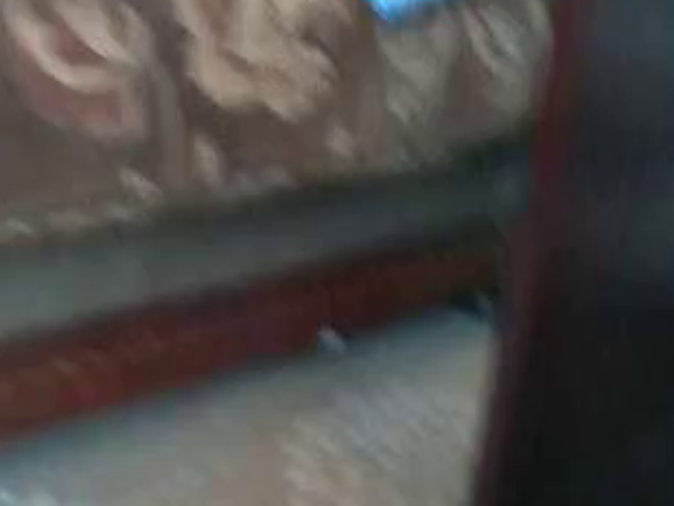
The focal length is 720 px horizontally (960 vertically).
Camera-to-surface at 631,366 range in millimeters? The surface at 631,366 has a depth from the camera of 597 mm.
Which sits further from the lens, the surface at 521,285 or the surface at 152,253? Of the surface at 152,253 and the surface at 521,285, the camera is farther from the surface at 152,253.
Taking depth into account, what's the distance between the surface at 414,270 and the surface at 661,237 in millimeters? In the real scene, the surface at 414,270 and the surface at 661,237 are separated by 591 mm, point to point.
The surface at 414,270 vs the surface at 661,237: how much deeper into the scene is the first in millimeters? The surface at 414,270 is farther from the camera than the surface at 661,237 by 577 mm.
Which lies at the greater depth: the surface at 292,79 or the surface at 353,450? When the surface at 292,79 and the surface at 353,450 are compared by camera distance, the farther is the surface at 353,450.
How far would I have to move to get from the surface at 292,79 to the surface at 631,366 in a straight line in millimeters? The distance separating the surface at 292,79 and the surface at 631,366 is roughly 405 mm.
